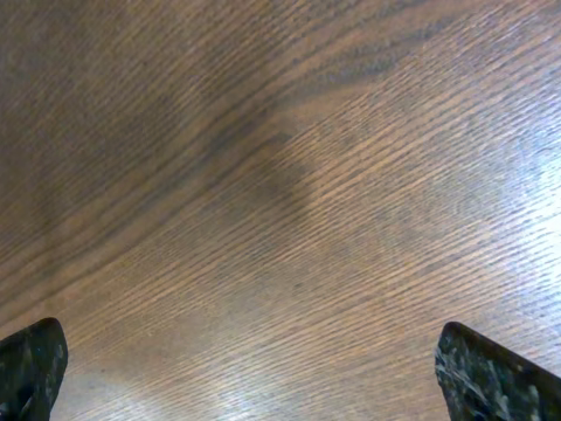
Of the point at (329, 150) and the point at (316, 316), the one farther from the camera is the point at (316, 316).
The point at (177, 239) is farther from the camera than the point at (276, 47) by 3.2 centimeters.
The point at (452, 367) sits 9.2 centimeters from the camera.
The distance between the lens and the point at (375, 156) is 14.2 centimeters.
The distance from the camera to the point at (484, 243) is 14.6 centimeters.
